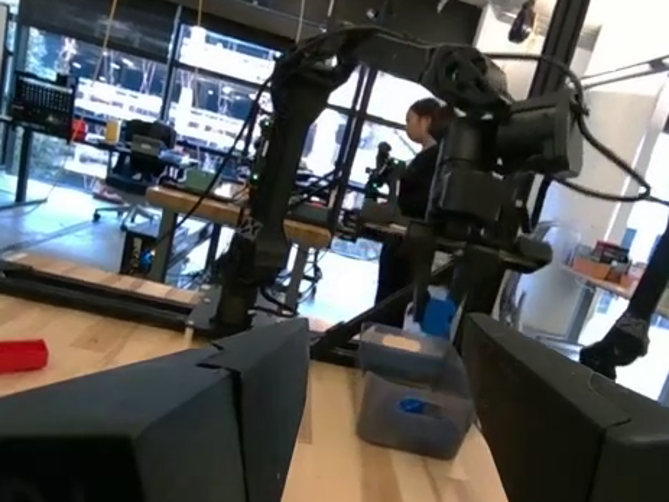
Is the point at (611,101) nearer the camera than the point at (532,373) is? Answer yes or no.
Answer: No
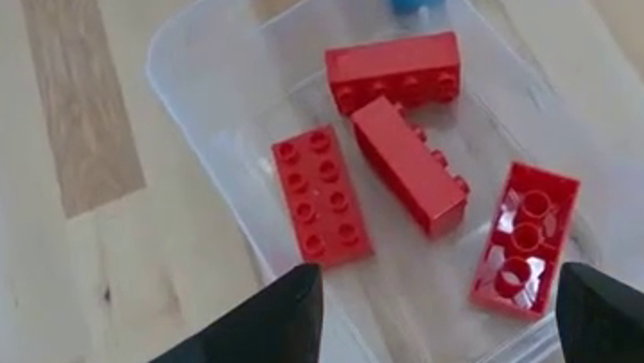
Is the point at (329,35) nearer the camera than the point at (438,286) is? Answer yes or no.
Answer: No
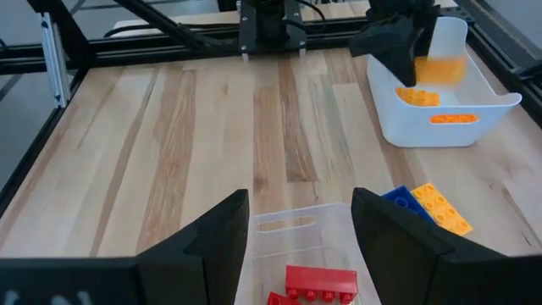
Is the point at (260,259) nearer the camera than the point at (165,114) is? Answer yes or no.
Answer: Yes
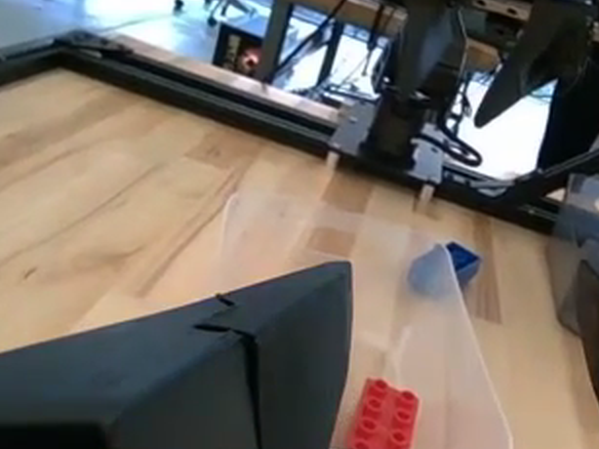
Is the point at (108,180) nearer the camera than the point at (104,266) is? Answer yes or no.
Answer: No
